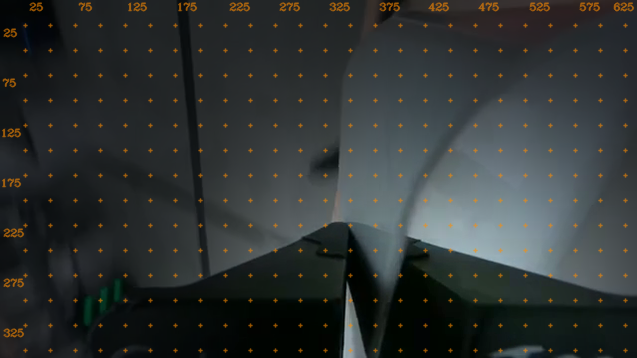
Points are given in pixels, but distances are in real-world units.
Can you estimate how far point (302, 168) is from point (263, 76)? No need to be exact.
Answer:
12 centimetres
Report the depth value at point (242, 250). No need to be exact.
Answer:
52 centimetres
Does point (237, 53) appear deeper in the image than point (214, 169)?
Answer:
no
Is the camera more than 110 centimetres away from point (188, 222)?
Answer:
no
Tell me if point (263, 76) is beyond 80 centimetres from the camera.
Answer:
no
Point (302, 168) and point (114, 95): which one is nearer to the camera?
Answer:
point (302, 168)
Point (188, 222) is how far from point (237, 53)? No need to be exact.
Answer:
32 centimetres
